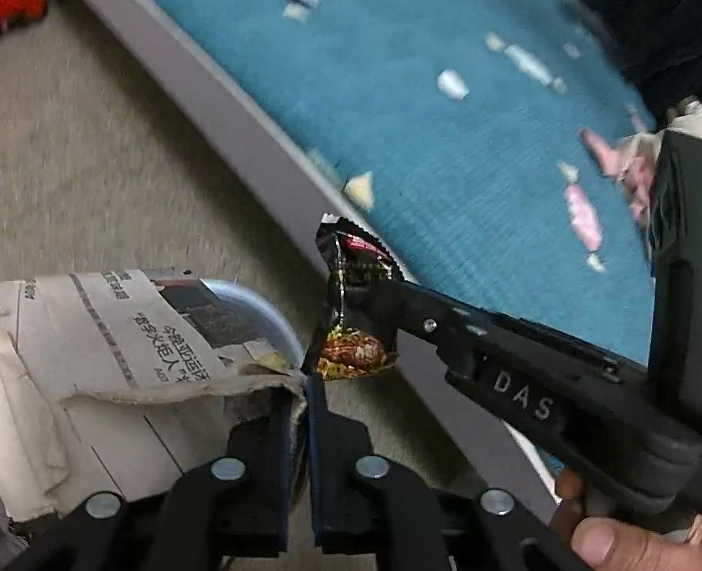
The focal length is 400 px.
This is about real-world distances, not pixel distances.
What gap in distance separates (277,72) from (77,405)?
1.249 feet

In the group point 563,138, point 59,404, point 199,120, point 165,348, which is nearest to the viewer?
point 59,404

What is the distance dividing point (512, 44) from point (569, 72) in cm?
17.3

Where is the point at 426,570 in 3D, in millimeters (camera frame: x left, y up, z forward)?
(-14, -45, 52)

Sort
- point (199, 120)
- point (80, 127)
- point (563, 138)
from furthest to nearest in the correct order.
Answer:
point (80, 127) → point (563, 138) → point (199, 120)

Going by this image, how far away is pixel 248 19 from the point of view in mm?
384

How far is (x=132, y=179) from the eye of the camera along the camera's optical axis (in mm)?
698

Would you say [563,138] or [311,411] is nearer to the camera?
[311,411]

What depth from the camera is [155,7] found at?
380 millimetres

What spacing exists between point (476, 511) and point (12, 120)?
1.040 meters

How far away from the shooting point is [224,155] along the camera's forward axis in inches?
19.49

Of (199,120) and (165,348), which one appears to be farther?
(199,120)

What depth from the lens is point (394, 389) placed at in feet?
2.579

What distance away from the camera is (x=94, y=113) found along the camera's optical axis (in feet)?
2.285

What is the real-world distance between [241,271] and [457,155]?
46.5 cm

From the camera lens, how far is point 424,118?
0.426m

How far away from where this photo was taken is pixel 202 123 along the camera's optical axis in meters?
0.480

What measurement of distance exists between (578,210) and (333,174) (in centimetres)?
36.3

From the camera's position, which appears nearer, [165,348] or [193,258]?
[165,348]

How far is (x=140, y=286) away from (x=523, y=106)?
579 mm

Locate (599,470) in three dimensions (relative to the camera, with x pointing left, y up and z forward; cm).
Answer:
(-6.6, -4.6, 8.1)

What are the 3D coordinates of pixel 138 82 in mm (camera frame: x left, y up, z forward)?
(477, 481, 755)

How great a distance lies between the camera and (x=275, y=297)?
0.747m
